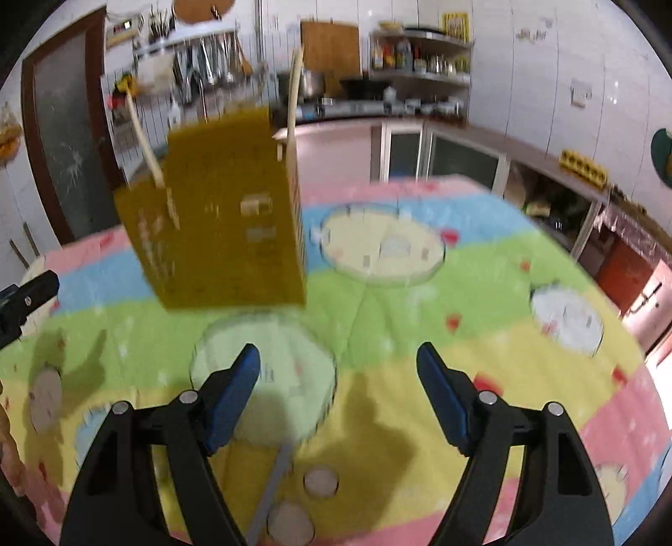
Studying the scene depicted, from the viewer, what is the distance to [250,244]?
7.34 inches

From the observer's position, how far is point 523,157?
2.851 ft

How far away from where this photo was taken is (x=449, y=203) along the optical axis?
0.355 meters

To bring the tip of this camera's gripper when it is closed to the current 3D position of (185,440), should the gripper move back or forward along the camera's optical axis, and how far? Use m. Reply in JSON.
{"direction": "back", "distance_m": 0.079}

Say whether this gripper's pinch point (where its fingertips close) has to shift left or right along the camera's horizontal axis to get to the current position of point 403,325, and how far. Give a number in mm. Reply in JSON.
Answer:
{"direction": "right", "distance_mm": 53}

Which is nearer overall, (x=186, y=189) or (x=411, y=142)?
(x=186, y=189)

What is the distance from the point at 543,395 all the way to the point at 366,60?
80.67 inches

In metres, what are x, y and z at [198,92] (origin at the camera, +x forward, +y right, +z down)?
(0.954, -0.721, -0.960)

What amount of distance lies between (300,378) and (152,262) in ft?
0.534

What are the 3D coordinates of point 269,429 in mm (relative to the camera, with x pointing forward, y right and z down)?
(146, -44, 102)

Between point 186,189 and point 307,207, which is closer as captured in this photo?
point 186,189

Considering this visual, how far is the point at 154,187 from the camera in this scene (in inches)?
5.80

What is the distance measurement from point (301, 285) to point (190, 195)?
0.114 meters

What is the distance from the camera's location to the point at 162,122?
3.303ft

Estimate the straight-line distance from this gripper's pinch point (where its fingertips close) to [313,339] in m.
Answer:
0.076

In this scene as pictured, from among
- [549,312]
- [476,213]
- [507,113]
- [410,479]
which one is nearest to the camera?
[410,479]

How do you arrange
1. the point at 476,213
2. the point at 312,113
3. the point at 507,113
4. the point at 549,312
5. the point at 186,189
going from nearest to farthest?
the point at 186,189, the point at 549,312, the point at 476,213, the point at 312,113, the point at 507,113

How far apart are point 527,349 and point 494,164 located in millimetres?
1231

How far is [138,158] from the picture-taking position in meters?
1.046

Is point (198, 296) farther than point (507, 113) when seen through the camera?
No

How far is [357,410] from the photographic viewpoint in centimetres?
15.6

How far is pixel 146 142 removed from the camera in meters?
0.177

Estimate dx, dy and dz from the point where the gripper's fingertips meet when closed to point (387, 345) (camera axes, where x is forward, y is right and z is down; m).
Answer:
(0.062, 0.038, 0.016)

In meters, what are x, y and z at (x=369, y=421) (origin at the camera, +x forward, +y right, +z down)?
(0.149, 0.021, 0.095)

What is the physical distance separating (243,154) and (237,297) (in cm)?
13.1

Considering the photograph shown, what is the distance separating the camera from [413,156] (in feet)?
4.570

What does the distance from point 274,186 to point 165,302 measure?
0.167 meters
